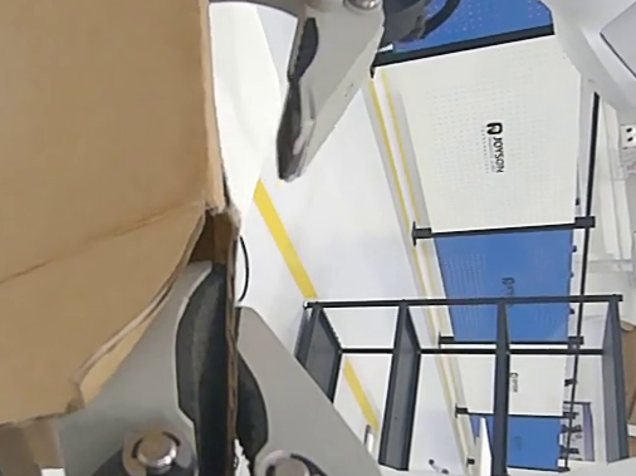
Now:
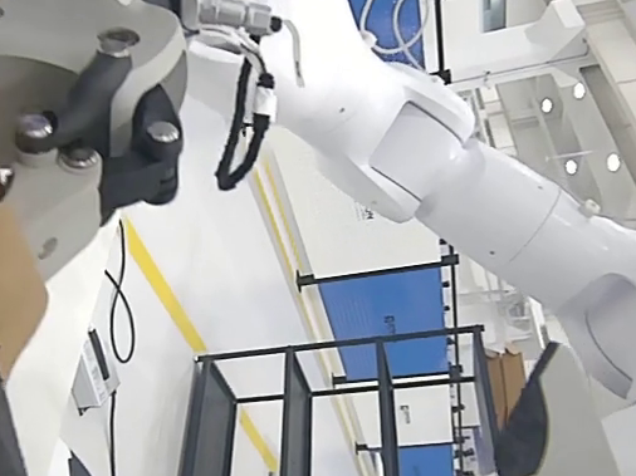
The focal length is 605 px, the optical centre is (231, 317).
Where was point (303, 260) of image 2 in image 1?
[421, 212]
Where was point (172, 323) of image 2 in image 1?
[285, 266]
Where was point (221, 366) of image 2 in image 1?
[330, 314]
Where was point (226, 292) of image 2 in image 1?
[339, 240]
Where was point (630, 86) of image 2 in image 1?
out of view
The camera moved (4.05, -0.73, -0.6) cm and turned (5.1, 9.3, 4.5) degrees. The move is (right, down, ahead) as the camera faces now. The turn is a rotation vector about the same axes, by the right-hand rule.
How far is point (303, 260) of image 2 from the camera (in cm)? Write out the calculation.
In image 1: (421, 212)
Lens distortion: small
Corrected for the turn = (421, 212) rotated by (-5.1, -9.3, -4.5) degrees = (310, 259)
Shift in x = 310 - 303 = 7 px, too small to triangulate
Depth by eye ≈ 406.4 cm
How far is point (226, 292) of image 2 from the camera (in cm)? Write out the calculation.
In image 1: (339, 240)
Lens distortion: small
Corrected for the turn = (339, 240) rotated by (-5.1, -9.3, -4.5) degrees = (235, 291)
Shift in x = 235 - 226 = 9 px, too small to triangulate
Depth by eye ≈ 286.6 cm
